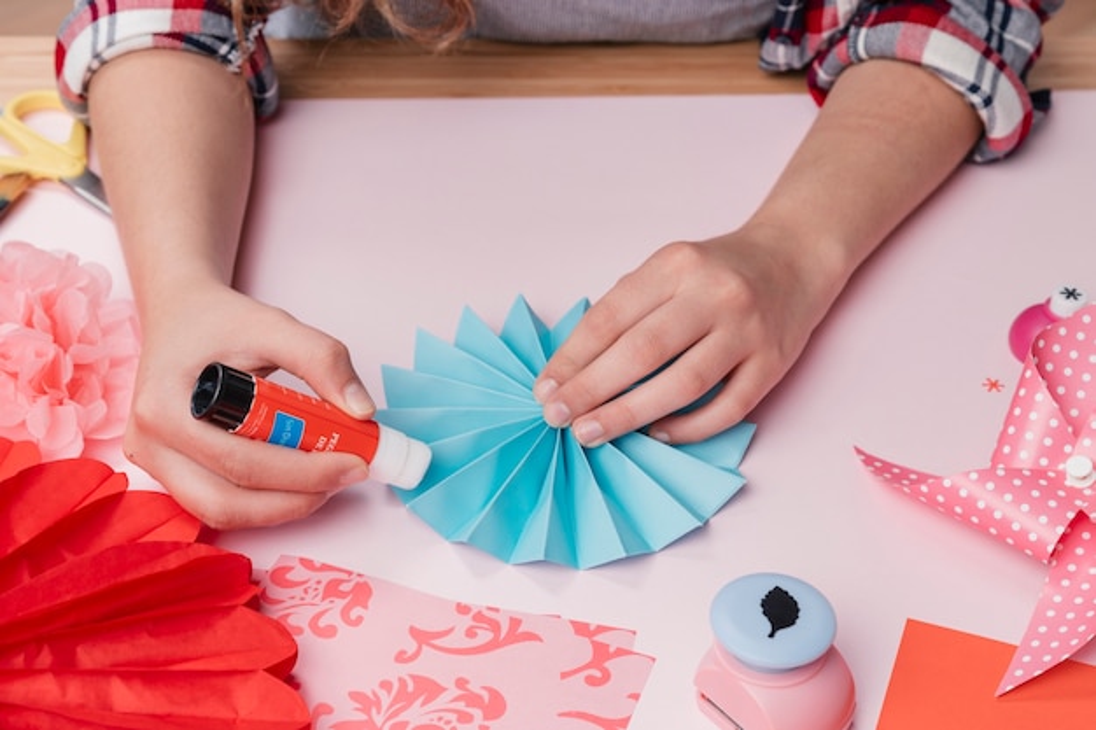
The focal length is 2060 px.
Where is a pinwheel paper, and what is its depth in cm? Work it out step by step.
Location: (536, 459)
Edges: (386, 386), (704, 522)
Apparent span = sqrt((704 - 386)^2 + (522 - 386)^2) = 346 px
Physical span: about 15.2 cm
Depth = focal length * physical span / apparent span = 2060 * 15.2 / 346 = 90.5 cm
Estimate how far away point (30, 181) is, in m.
1.091
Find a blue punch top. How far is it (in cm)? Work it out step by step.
Location: (772, 622)
Edges: (711, 610), (836, 632)
Apparent span = sqrt((836 - 711)^2 + (632 - 610)^2) = 127 px
Physical span: about 4.8 cm
Depth = focal length * physical span / apparent span = 2060 * 4.8 / 127 = 77.9 cm
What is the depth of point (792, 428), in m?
0.930
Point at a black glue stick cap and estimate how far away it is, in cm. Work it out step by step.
Location: (223, 396)
Edges: (191, 414), (254, 379)
Apparent span = sqrt((254 - 191)^2 + (414 - 379)^2) = 72 px
Physical span: about 2.9 cm
Depth = focal length * physical span / apparent span = 2060 * 2.9 / 72 = 83.0 cm
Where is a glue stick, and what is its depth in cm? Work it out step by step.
Location: (305, 424)
Edges: (195, 386), (428, 466)
Apparent span = sqrt((428 - 195)^2 + (466 - 386)^2) = 246 px
Physical span: about 10.2 cm
Depth = focal length * physical span / apparent span = 2060 * 10.2 / 246 = 85.4 cm
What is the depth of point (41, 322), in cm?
94.9
